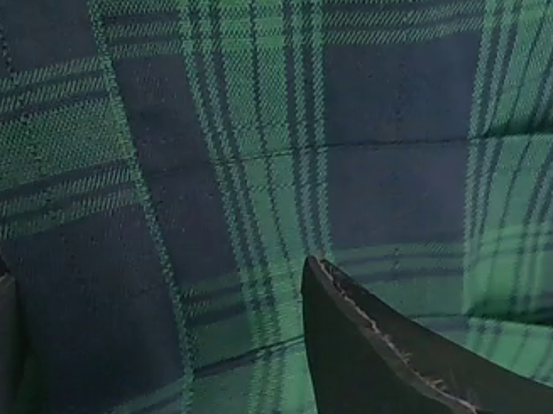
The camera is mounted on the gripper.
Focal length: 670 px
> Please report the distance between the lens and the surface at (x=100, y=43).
Estimated at 0.159 m.
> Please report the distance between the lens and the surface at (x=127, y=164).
Estimated at 0.164 m.
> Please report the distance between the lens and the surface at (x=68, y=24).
Estimated at 0.155 m.
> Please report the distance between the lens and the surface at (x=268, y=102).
Estimated at 0.183 m.
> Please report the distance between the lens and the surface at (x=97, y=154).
Estimated at 0.159 m.
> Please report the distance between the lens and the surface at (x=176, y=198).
Estimated at 0.172 m.
